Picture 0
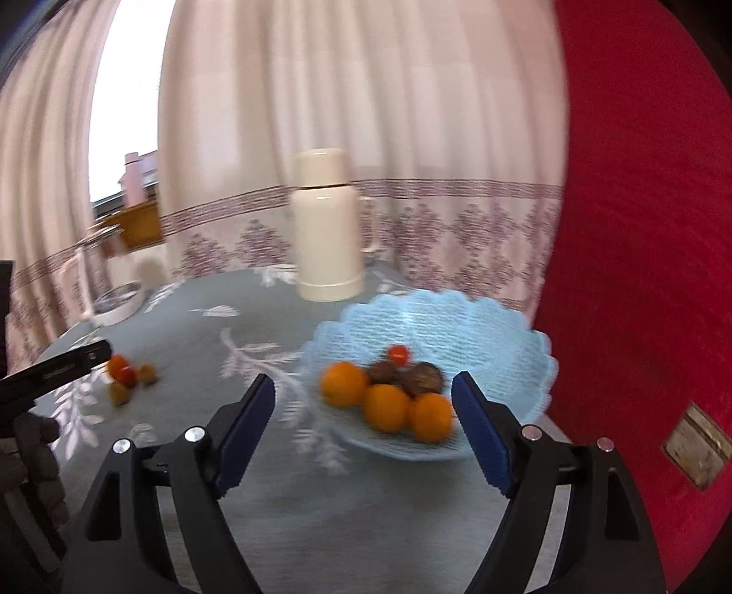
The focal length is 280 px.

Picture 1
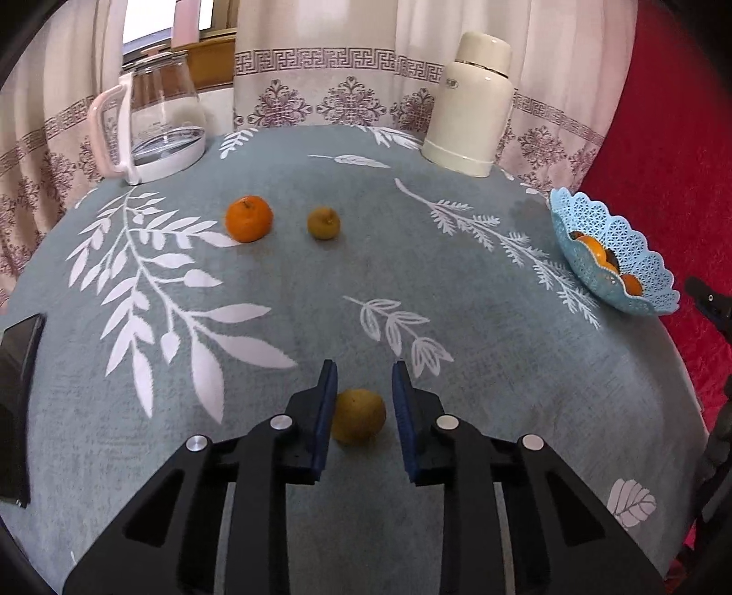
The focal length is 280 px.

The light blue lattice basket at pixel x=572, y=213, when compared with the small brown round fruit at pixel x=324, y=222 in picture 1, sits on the right.
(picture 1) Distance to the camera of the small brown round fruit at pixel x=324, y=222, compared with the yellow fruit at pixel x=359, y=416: farther.
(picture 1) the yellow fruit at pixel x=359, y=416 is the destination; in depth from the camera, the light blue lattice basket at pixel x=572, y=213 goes closer
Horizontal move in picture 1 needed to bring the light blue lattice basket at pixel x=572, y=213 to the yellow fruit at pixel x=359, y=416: left.
